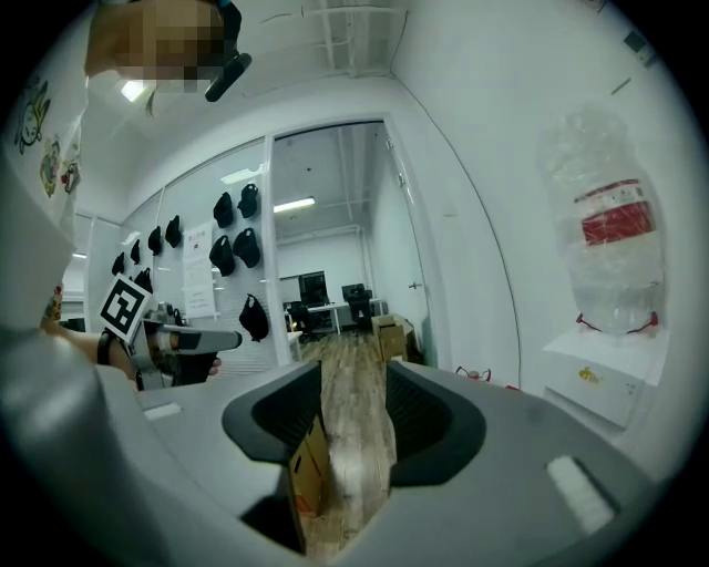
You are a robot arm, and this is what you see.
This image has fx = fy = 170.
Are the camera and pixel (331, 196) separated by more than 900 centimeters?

No

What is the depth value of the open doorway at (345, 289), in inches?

156.2 inches

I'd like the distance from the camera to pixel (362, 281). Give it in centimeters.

416.0 centimeters

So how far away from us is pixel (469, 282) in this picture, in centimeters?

87.3 centimeters

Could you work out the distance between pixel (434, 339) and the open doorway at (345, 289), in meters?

3.157 meters

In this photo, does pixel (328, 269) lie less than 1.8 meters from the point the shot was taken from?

No

